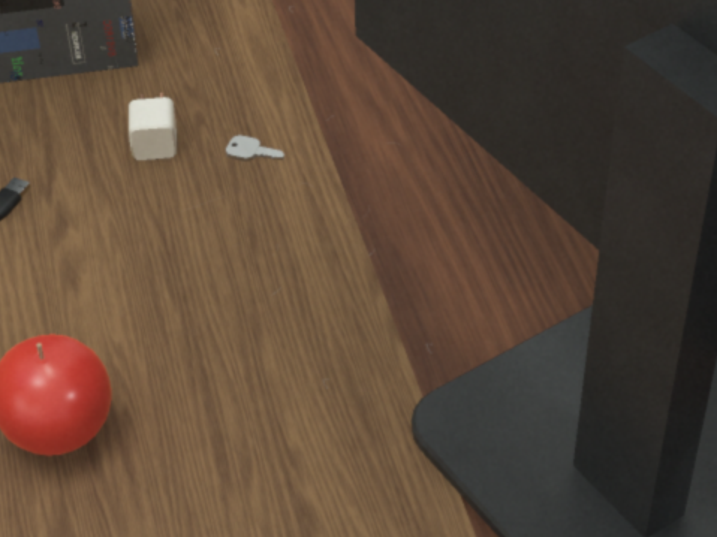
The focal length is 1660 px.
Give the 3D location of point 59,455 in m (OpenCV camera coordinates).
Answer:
(-0.160, 0.100, 0.878)

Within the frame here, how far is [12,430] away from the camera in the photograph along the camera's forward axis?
847 mm

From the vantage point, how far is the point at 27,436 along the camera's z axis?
845 millimetres

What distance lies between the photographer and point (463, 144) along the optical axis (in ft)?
3.431

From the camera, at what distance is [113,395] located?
2.975 ft

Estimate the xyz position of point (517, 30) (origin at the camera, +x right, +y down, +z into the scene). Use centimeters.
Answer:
(7.3, -11.0, 77.5)

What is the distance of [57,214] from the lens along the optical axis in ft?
3.309

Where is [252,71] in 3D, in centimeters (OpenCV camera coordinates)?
(-7.1, -13.1, 110.1)

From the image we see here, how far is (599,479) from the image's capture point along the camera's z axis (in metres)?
0.839

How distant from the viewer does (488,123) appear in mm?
834

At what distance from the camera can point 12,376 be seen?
2.771 feet

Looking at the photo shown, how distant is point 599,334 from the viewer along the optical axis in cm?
77.7
